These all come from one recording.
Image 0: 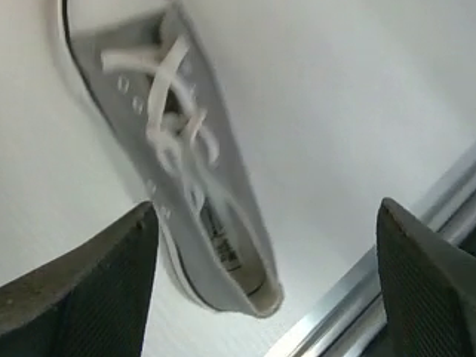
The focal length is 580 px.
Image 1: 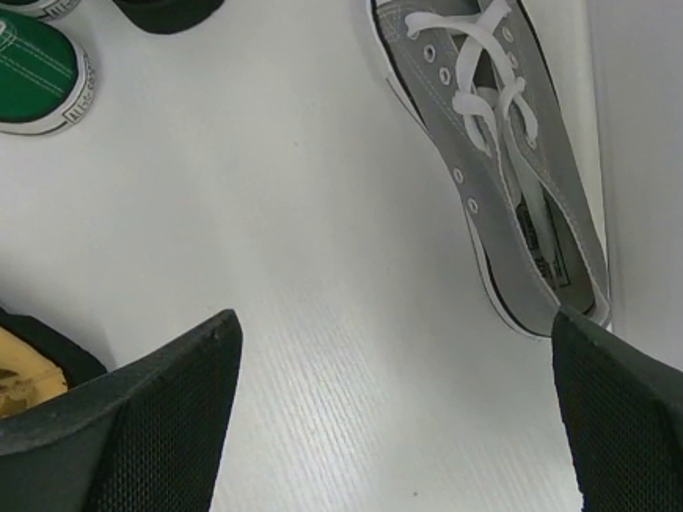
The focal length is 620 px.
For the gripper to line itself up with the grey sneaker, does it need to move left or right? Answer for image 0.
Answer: Left.
